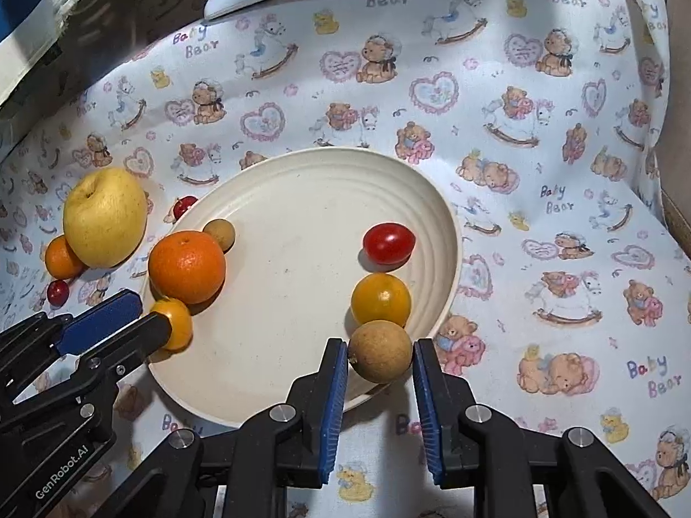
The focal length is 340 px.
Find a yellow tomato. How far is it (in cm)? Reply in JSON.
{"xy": [381, 299], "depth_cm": 15.1}
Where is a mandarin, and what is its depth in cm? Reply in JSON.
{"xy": [187, 267], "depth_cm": 16.8}
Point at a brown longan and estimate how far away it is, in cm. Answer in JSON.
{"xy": [380, 350], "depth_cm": 11.2}
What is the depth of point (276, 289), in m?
0.191
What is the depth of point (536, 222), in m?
0.243
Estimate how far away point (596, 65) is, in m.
0.187
